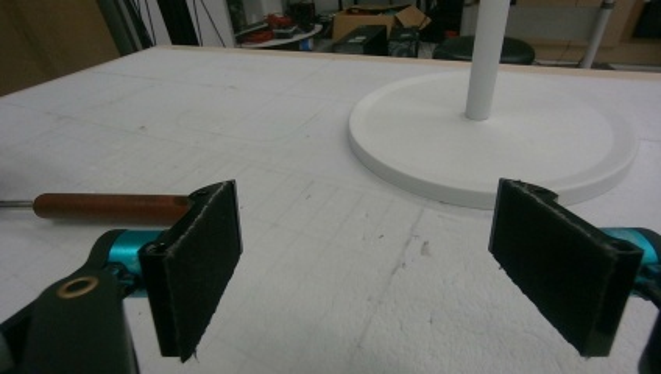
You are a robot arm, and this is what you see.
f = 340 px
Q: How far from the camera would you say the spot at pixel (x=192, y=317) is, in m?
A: 0.071 m
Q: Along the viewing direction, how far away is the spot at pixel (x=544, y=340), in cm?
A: 13.7 cm
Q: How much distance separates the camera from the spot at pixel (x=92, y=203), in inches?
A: 8.3 in
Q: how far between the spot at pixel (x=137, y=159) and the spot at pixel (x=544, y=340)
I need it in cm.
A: 30.8 cm
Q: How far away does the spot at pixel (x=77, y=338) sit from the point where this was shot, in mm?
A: 48 mm
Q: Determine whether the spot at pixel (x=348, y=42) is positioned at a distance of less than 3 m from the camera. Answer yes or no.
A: Yes
